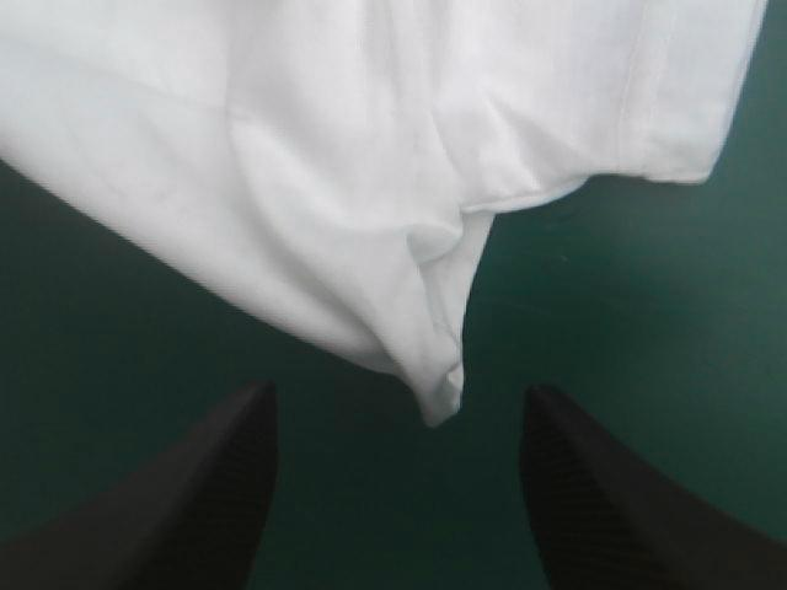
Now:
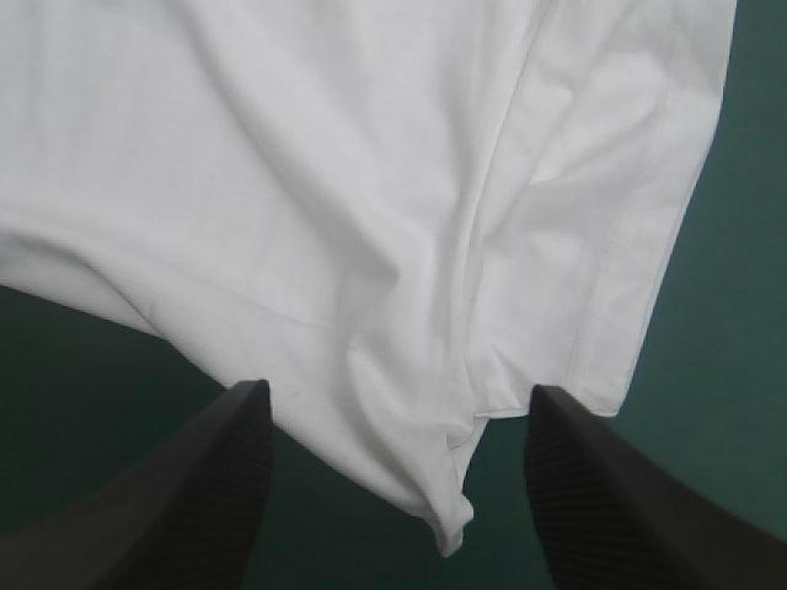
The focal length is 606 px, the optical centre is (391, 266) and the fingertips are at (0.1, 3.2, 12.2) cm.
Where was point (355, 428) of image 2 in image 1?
[266, 245]
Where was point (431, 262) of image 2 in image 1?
out of view
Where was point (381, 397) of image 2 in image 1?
[300, 194]
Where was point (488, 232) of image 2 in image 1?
out of view
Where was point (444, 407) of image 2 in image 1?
[407, 199]
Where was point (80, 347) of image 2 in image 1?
out of view
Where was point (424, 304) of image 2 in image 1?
[352, 21]
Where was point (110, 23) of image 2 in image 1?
out of view
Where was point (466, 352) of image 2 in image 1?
[436, 101]
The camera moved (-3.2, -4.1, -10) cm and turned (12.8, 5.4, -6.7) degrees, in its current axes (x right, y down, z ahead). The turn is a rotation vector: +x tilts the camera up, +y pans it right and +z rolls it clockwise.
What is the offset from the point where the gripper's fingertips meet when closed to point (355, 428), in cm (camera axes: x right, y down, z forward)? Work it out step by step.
In image 1: (266, 245)
Lens distortion: small
Corrected for the turn = (266, 245) rotated by (-12.8, -5.4, 6.7) degrees = (198, 364)
Shift in x = 198 - 355 = -157 px
Pixels from centre = 198 - 391 = -193 px
Depth = (focal length * move right - pixels from centre * move ahead) / shift = (606 * (-3.2) - (-193) * (-10)) / (-157) = (-1939.2 - 1930) / (-157) = -3869.2 / (-157) = 24.6 cm
Right of the camera = (x - centre x) * depth / focal length = (355 - 391) * 24.6 / 606 = -1.5 cm
Down from the camera = (y - centre y) * depth / focal length = (428 - 266) * 24.6 / 606 = 6.6 cm
From the fingertips = (right, down, depth) - fingertips = (-1.5, 6.6, 24.6) - (0.1, 3.2, 12.2) = (-1.6, 3.4, 12.4) cm
Between the fingers? no
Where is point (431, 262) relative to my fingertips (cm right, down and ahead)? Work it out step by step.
In image 1: out of view, so can't triangulate
Depth ~ 25.2 cm
Right of the camera = (x - centre x) * depth / focal length = (431 - 391) * 25.2 / 606 = 1.7 cm
Down from the camera = (y - centre y) * depth / focal length = (262 - 266) * 25.2 / 606 = -0.2 cm
From the fingertips = (right, down, depth) - fingertips = (1.7, -0.2, 25.2) - (0.1, 3.2, 12.2) = (1.6, -3.4, 13.0) cm
Between the fingers? no
